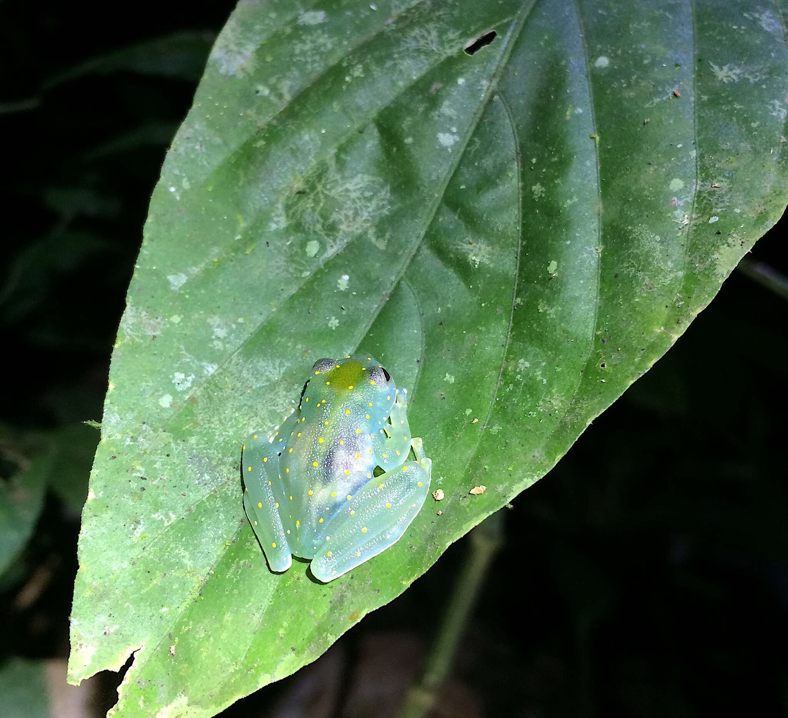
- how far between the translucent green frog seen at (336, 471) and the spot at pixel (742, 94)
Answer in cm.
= 6.6
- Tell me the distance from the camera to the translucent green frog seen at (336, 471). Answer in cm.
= 11.4
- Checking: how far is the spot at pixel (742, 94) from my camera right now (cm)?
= 9.8
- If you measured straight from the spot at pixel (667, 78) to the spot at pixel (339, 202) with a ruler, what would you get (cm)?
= 4.0
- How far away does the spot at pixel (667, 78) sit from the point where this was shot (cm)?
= 9.9
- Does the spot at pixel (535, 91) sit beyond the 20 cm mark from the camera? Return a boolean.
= false
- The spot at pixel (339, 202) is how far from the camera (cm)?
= 10.0
